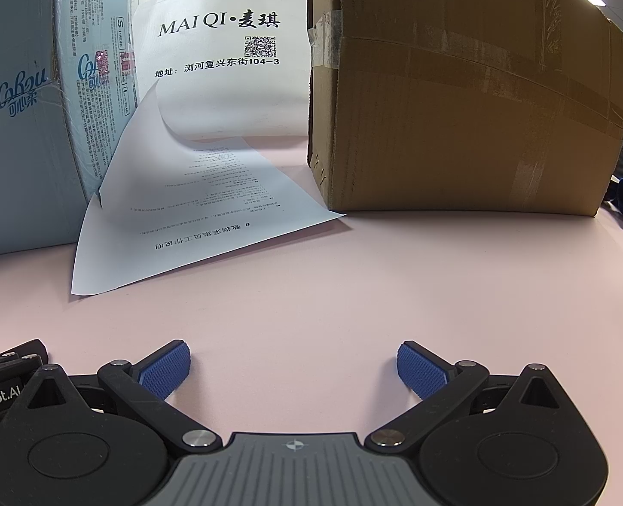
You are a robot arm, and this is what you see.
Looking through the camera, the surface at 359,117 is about 9.5 centimetres away.
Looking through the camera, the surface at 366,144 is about 10.1 centimetres away.
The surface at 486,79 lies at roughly 8.9 centimetres from the camera.
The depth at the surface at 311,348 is 6.9 centimetres.
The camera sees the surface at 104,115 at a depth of 9.8 centimetres.
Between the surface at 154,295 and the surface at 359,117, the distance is 8.1 centimetres.
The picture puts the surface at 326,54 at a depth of 9.0 centimetres.
